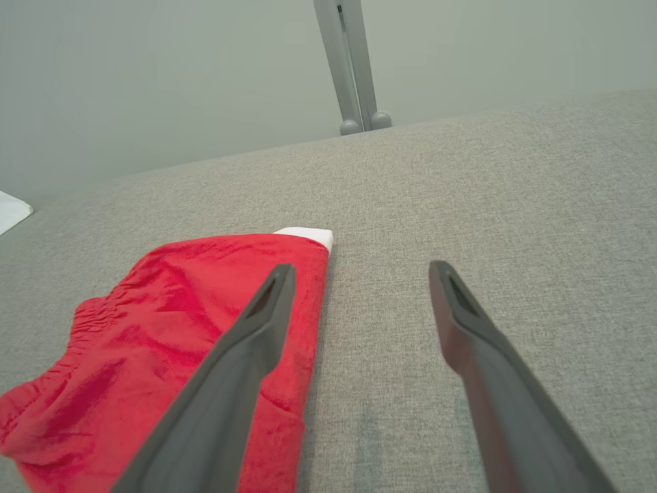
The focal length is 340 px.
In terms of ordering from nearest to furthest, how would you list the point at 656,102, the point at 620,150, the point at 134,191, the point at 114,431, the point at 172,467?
the point at 172,467 → the point at 114,431 → the point at 620,150 → the point at 656,102 → the point at 134,191

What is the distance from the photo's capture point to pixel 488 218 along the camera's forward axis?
0.738 feet

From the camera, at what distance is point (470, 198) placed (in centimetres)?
24.1

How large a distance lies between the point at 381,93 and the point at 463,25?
6.49 inches

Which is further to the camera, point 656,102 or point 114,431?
point 656,102

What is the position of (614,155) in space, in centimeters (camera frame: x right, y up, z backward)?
(21.7, 6.9, -23.7)

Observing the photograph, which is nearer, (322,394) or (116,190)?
(322,394)

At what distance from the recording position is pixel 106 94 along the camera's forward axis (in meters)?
0.643

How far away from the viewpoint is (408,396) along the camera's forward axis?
162 millimetres

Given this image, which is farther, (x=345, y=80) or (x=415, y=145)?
(x=345, y=80)

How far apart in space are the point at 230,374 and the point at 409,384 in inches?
4.77

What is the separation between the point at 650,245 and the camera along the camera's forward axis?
18.2 cm

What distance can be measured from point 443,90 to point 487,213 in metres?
0.449

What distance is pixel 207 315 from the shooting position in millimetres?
180

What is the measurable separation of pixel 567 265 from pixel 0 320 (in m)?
0.422

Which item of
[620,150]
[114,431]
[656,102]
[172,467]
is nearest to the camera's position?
[172,467]

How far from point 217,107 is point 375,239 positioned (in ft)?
1.777

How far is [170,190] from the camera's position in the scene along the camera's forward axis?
0.364 metres

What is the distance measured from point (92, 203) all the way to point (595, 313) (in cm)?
47.2

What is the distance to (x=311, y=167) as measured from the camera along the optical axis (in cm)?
32.3

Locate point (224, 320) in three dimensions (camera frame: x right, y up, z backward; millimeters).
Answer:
(-53, -38, -176)

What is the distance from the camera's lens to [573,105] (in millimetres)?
292

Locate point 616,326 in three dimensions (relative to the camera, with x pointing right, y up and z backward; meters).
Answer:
(0.145, -0.041, -0.158)
